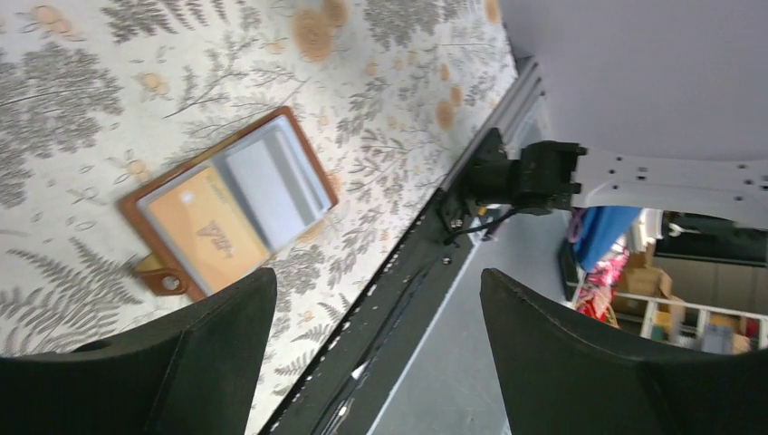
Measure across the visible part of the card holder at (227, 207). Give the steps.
Real size ~ 16.4 cm
Edge pixels: (139, 261), (318, 160)
Size in the image = sqrt((318 - 139)**2 + (261 - 160)**2) = 206 px
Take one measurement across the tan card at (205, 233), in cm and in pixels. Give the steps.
Real size ~ 5.3 cm
Edge pixels: (180, 250), (241, 210)
Size in the image = sqrt((241 - 180)**2 + (250 - 210)**2) = 73 px
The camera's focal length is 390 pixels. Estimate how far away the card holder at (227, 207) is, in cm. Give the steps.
Depth = focal length * real size / size in the image = 390 * 16.4 / 206 = 31.0 cm
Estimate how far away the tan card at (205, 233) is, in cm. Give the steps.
Depth = focal length * real size / size in the image = 390 * 5.3 / 73 = 28.3 cm
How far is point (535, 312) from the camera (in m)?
0.10
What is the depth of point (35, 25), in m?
0.22
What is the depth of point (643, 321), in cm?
368.4
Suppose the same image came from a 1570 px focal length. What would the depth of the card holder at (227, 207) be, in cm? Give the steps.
Depth = focal length * real size / size in the image = 1570 * 16.4 / 206 = 125.0 cm
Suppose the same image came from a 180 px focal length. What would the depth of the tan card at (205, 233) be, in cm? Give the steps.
Depth = focal length * real size / size in the image = 180 * 5.3 / 73 = 13.1 cm
